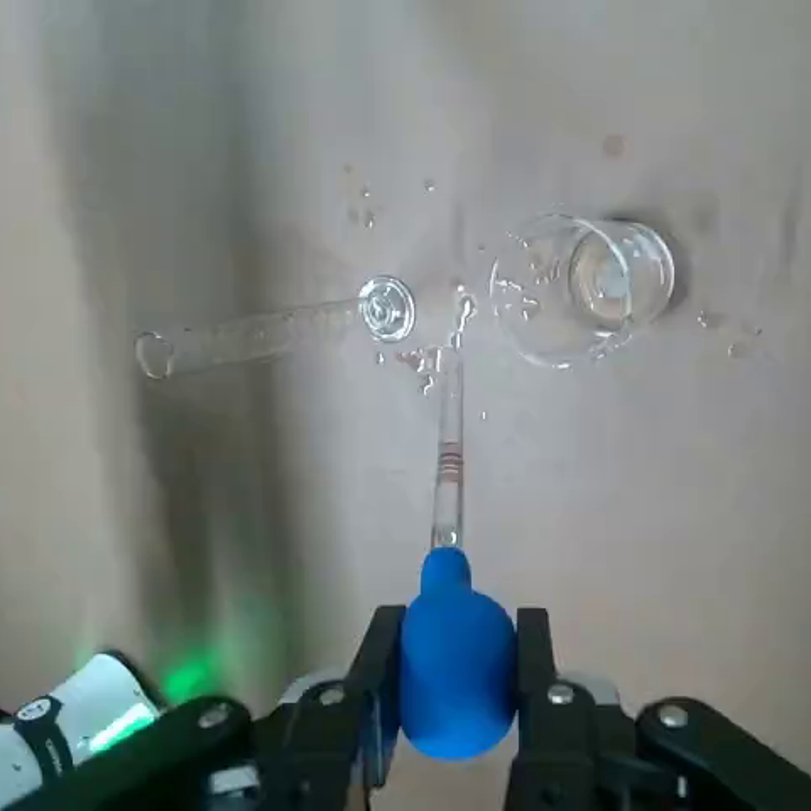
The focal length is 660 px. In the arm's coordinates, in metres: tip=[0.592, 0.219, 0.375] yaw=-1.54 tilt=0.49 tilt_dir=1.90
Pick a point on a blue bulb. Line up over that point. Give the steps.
Blue bulb: pixel (457, 669)
Going straight down, the gripper lands at: (723, 367)
Gap right in the picture ≈ 0.011 m, after correcting for the viewing angle (in raw pixels, the point is left of the landing spot)
Gap up in the picture ≈ 0.011 m, after correcting for the viewing angle (in raw pixels, the point is below the landing spot)
Picture right, in the arm's axes = (cos(yaw), sin(yaw)) = (cos(-1.54), sin(-1.54)) = (0.031, -1.000)
Picture up, in the arm's axes = (-sin(yaw), cos(yaw)) = (1.000, 0.031)
Move = gap right * picture right + gap up * picture up = 0.011 * (0.031, -1.000) + 0.011 * (1.000, 0.031) = (0.011, -0.011) m
Target = tip + move = (0.592, 0.219) + (0.011, -0.011) = (0.603, 0.208) m
Distance to move = sqrt(0.011^2 + (-0.011)^2) = 0.016 m
Lined up before moving (within 0.02 m)? 0.016 < 0.02, so yes
